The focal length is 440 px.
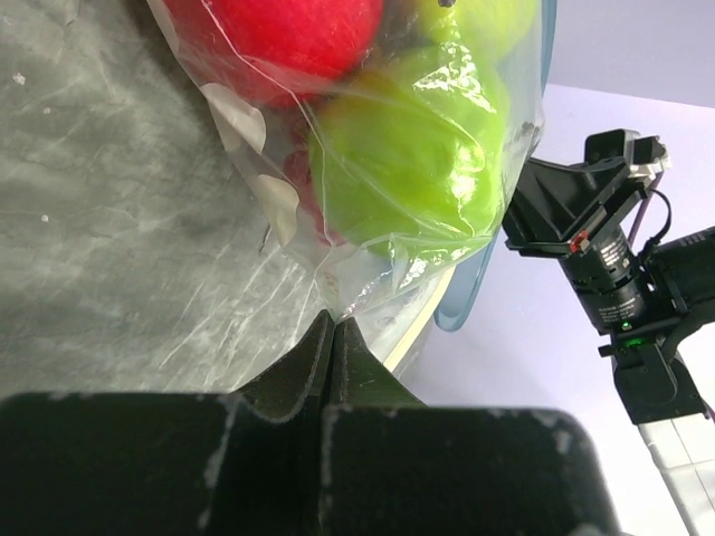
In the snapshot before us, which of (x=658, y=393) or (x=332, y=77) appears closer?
(x=332, y=77)

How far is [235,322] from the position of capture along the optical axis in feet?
0.872

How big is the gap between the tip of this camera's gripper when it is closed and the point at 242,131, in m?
0.075

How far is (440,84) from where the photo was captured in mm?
127

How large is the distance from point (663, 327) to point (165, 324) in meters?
0.383

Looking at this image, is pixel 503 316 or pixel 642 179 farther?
pixel 503 316

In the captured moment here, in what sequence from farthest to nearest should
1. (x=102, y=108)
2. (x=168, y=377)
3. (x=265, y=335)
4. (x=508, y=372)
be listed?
(x=508, y=372)
(x=265, y=335)
(x=168, y=377)
(x=102, y=108)

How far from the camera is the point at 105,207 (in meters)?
0.168

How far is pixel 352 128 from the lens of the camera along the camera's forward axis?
135 mm

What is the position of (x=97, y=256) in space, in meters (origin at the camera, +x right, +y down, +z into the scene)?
(-0.102, -0.006, 0.172)

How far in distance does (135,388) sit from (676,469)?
17.11 inches

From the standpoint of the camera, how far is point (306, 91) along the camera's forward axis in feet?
0.446

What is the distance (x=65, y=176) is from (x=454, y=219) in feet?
0.441

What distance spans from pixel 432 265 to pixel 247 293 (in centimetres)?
15.3

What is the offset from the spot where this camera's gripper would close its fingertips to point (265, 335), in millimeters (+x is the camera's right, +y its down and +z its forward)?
(-57, 27, 153)

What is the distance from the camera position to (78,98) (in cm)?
14.7

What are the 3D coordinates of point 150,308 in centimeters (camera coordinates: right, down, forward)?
(-9.6, 1.8, 20.4)

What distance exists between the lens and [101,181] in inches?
6.43

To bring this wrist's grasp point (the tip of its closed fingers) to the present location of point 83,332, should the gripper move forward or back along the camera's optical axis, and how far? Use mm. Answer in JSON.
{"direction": "forward", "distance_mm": 27}

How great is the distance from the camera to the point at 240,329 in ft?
0.900

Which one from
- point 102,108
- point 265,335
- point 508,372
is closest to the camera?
point 102,108

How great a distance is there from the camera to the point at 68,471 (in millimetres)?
30

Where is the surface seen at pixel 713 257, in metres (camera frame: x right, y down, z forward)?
(0.277, -0.010, 0.335)

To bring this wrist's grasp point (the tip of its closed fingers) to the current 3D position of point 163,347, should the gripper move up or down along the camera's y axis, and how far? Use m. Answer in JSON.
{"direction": "down", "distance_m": 0.021}

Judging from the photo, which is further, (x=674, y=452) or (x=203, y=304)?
(x=674, y=452)

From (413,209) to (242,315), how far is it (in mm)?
168

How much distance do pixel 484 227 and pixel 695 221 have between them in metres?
0.834
